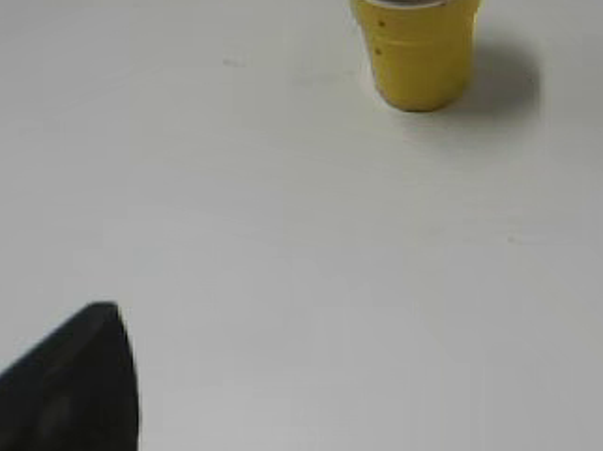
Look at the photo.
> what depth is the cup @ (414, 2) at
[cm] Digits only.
36.7
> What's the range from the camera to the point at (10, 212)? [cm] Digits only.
44.0
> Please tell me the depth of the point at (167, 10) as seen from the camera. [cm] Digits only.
50.5
